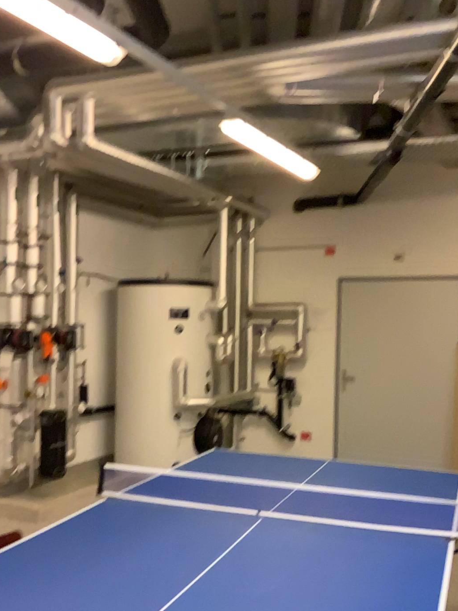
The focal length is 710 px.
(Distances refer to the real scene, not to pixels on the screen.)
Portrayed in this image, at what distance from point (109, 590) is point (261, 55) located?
2.97m

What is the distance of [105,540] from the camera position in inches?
103

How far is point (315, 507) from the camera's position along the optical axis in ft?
9.50

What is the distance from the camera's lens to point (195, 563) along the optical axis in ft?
7.84

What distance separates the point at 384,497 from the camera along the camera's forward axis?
2.82 metres

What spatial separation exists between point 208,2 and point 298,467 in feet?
9.64

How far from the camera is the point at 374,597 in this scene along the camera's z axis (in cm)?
210

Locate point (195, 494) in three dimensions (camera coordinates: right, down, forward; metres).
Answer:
(-0.14, 0.82, 3.05)

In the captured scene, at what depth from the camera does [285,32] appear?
4.03m

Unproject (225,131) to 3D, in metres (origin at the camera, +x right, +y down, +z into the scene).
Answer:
(-0.02, -1.08, 4.49)

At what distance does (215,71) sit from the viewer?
3.99m

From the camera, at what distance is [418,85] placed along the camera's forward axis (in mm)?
4201

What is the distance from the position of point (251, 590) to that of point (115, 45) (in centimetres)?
239

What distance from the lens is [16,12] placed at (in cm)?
266

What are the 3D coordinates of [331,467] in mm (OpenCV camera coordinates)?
(440, 694, 3024)
